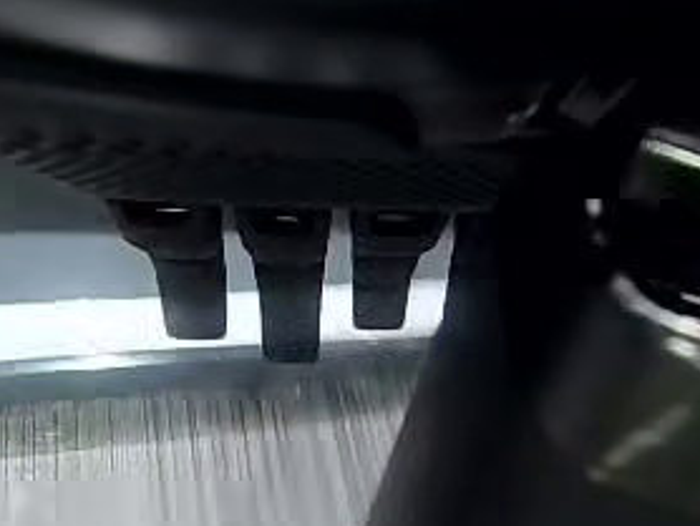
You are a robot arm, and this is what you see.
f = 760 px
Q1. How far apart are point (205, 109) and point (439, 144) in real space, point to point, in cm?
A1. 2.0 centimeters.

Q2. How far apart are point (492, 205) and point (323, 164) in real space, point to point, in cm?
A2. 1.6 centimeters.

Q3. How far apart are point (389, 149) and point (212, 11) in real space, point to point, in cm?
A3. 1.9 centimeters.

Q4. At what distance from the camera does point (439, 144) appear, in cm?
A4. 6.8 centimeters.

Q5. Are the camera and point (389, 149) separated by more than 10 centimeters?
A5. No.

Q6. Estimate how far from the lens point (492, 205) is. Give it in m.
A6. 0.073 meters.

